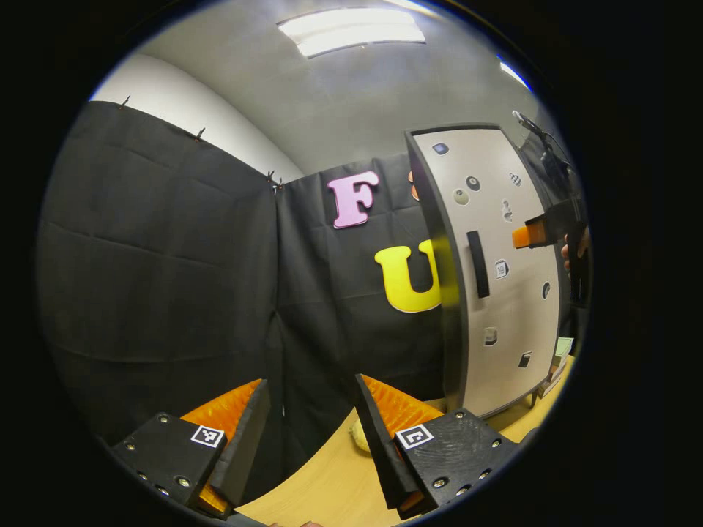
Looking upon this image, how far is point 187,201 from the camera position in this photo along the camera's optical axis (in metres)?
0.793

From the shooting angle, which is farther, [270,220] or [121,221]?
[270,220]

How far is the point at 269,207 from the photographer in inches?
53.90

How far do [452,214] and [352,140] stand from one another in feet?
8.135

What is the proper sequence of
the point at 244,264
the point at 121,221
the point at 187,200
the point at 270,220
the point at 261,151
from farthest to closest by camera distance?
the point at 261,151 > the point at 270,220 > the point at 244,264 > the point at 187,200 > the point at 121,221

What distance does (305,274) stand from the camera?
3.645 ft

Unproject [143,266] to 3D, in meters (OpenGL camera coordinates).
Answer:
(-0.703, -0.010, -0.559)

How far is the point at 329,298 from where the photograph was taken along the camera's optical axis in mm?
1026

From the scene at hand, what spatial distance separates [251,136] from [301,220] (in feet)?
4.929

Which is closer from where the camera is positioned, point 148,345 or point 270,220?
point 148,345

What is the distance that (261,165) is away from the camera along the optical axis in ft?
6.443

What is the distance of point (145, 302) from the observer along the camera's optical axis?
1.767 ft

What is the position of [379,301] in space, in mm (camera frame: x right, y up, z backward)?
(118, -176, -936)

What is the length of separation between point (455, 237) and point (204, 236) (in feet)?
3.099

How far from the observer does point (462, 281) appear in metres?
0.456

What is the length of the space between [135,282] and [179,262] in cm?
21.4

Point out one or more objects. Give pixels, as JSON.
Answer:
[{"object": "wooden table", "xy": [326, 484]}]

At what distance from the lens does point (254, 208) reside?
1.231m
